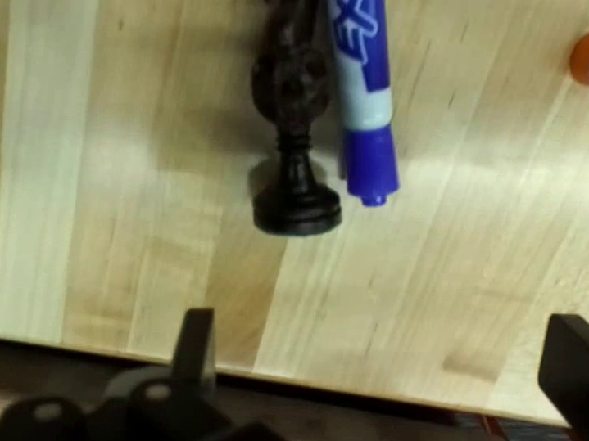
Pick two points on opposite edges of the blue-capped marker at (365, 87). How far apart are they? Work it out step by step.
Actual size ≈ 1.7 cm
Opposite edges: (338, 90), (390, 86)
Size in the image = √((390 - 338)² + (90 - 86)²) = 52 px
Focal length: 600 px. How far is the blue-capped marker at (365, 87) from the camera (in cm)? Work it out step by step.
Distance = focal length × actual size / size in the image = 600 × 1.7 / 52 = 19.6 cm
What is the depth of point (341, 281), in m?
0.235
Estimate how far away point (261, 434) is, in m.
0.094
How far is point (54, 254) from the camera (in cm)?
22.2
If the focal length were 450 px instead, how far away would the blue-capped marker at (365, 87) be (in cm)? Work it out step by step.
Distance = focal length × actual size / size in the image = 450 × 1.7 / 52 = 14.7 cm
